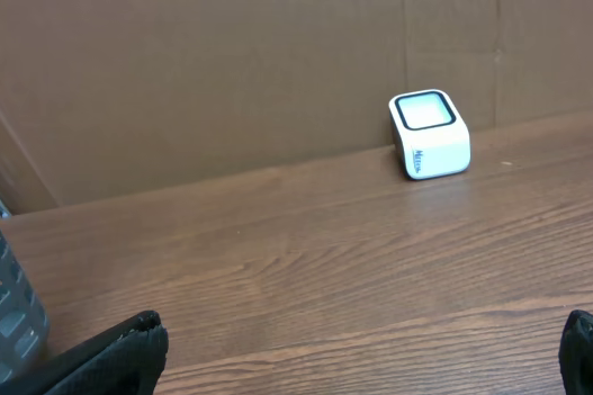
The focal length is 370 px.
the grey basket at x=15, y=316 approach-axis distance ahead of gripper (centimetres) ... 12.8
left or right from the jaws to the grey basket ... left
